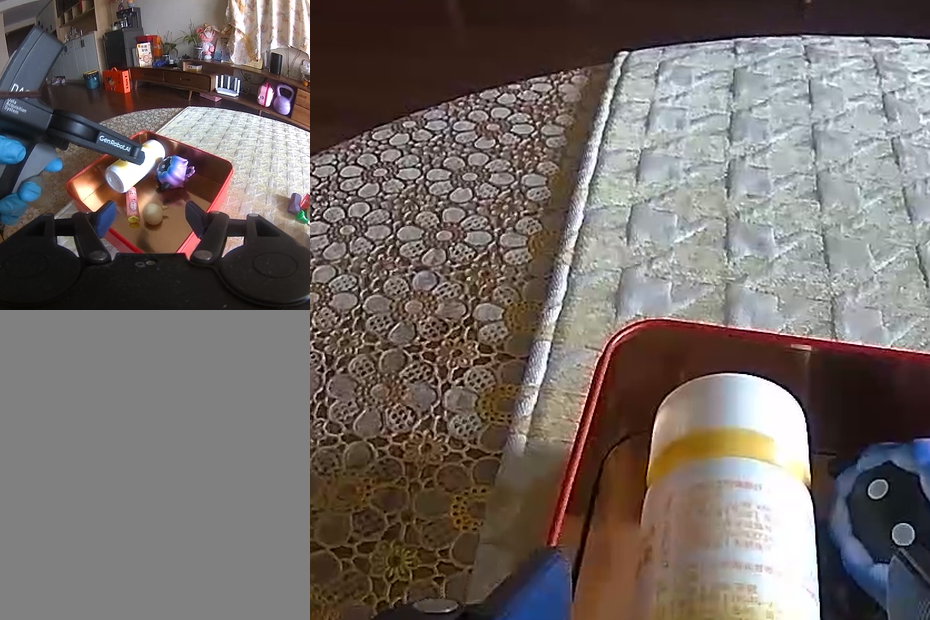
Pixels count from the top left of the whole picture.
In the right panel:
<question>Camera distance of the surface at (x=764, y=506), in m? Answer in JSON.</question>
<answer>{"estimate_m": 0.192}</answer>
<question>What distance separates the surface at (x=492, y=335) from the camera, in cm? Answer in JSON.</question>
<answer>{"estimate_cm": 32.4}</answer>
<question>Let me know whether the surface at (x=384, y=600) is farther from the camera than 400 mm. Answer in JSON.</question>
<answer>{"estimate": false}</answer>
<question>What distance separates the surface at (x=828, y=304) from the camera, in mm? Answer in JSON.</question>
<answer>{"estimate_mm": 331}</answer>
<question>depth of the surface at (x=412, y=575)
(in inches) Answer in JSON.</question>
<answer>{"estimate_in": 9.8}</answer>
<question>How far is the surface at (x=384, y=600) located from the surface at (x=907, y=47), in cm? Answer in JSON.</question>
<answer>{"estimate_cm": 44.6}</answer>
